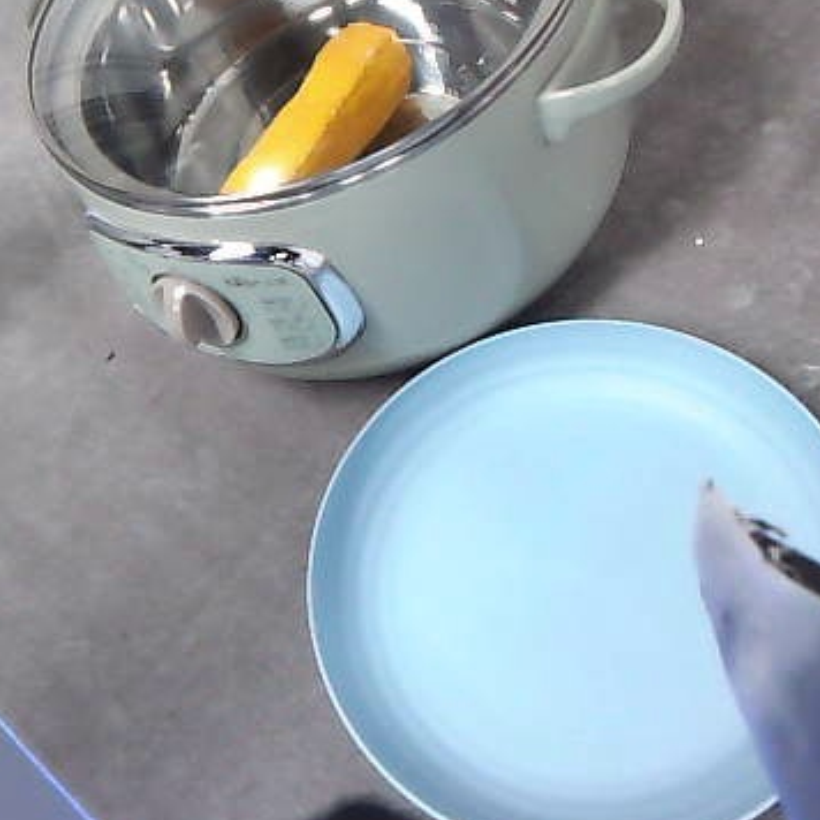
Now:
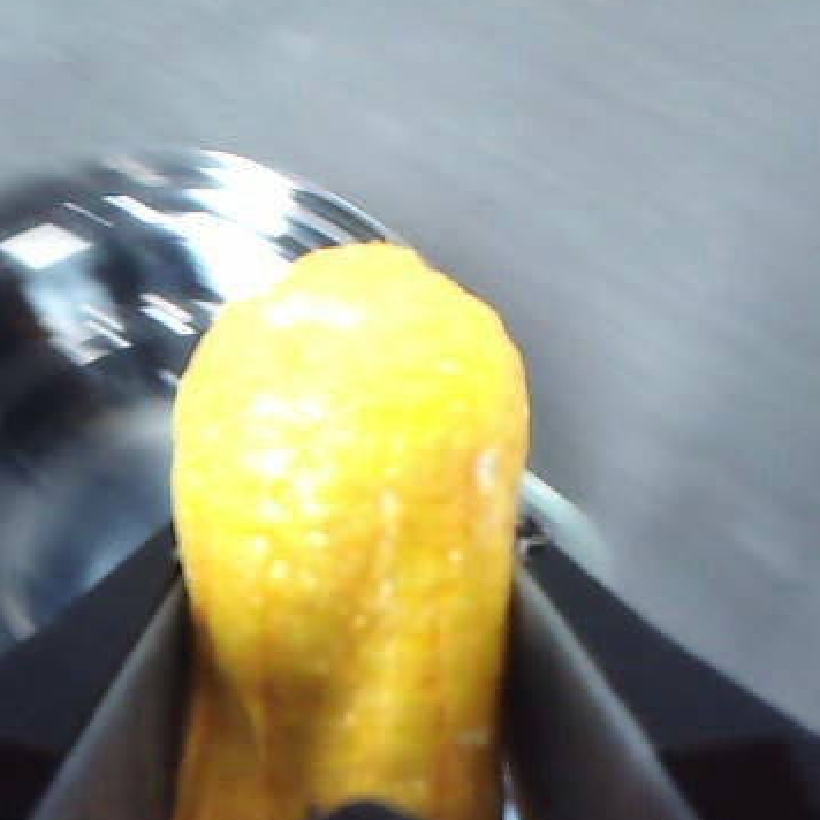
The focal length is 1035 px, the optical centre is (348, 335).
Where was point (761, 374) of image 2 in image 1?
out of view
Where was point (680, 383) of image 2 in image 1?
out of view
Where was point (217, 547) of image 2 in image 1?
moved
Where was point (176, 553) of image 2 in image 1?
on the gripper
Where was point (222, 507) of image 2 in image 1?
moved
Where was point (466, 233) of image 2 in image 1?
out of view
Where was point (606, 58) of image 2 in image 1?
out of view
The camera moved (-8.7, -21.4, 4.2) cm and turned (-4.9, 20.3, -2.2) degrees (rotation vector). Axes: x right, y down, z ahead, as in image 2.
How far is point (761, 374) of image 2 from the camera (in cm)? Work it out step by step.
In image 1: out of view, so can't triangulate
Estimated depth ≈ 49.7 cm
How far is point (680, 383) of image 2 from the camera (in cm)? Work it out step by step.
In image 1: out of view, so can't triangulate
Estimated depth ≈ 49.4 cm
